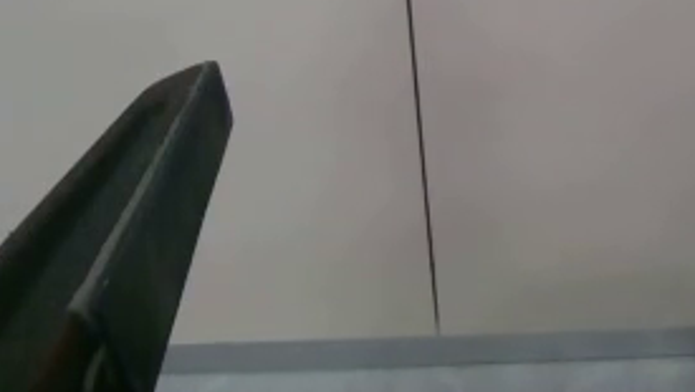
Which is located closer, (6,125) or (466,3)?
(466,3)

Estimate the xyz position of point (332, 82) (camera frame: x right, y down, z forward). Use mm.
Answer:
(-11, -86, 622)

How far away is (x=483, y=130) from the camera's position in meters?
0.637

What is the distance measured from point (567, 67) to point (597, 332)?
30.7 cm

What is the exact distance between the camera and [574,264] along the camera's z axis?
0.724 m

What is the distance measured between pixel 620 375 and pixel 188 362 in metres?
0.455

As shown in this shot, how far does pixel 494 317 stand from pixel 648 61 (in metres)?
0.301

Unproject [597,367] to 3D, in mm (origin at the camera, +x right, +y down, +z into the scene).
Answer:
(263, 181, 864)

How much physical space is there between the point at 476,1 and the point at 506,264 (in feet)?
0.864

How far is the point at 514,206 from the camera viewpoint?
0.685 metres

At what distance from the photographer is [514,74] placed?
23.62 inches

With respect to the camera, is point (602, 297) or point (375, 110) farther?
point (602, 297)

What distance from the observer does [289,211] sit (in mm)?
712

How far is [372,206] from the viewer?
70.0 centimetres

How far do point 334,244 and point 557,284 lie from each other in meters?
0.204

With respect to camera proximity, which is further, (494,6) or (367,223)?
(367,223)

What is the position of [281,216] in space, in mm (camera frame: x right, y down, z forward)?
(-54, 15, 715)

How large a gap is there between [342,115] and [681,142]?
0.877 feet

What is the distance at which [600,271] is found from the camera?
0.726 metres

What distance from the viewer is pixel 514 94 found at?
61.2 cm

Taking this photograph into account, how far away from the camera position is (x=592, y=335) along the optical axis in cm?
83.9
